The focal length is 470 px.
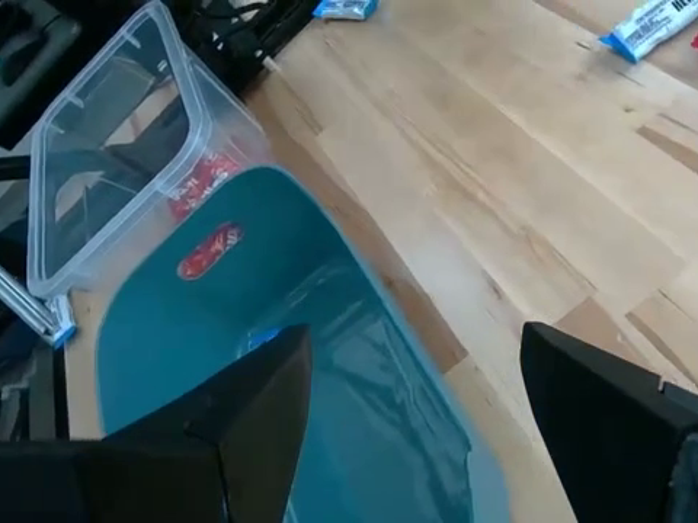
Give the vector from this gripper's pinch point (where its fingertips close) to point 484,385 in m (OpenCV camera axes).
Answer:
(0.070, 0.061, 0.189)

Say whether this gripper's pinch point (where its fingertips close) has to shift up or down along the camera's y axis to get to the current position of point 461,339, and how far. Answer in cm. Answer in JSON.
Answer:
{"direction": "down", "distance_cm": 3.4}

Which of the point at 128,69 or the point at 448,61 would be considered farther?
the point at 128,69

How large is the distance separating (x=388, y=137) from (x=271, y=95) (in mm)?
199

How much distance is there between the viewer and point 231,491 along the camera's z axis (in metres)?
0.064

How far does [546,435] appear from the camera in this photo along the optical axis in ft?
0.301

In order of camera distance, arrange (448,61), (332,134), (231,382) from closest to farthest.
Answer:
(231,382) → (448,61) → (332,134)

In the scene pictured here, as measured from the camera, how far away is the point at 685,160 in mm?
279

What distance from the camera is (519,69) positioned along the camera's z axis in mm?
375

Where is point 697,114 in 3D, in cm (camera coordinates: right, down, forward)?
(22.1, -9.4, 28.4)

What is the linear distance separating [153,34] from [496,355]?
0.457 m

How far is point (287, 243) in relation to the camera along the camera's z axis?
0.370 metres

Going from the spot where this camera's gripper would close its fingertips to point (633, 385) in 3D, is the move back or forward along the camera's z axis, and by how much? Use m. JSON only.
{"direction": "back", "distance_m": 0.038}

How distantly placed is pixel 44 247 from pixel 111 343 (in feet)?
0.394

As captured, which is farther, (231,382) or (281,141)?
(281,141)

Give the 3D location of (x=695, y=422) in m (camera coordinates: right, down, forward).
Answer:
(0.045, 0.021, 0.058)

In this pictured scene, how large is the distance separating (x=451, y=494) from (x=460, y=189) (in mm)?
215

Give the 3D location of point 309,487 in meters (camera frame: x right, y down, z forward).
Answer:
(-0.028, 0.159, 0.334)

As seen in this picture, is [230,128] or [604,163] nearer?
[604,163]

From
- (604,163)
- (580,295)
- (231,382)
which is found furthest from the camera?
(604,163)

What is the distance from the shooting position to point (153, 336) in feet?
1.184

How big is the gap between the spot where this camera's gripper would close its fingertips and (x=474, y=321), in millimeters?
221

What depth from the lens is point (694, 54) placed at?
0.981 feet

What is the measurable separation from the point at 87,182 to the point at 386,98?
0.317m

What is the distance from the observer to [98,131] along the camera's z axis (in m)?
0.539

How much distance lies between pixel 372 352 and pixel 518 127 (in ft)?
0.670

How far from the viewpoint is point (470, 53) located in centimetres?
41.1
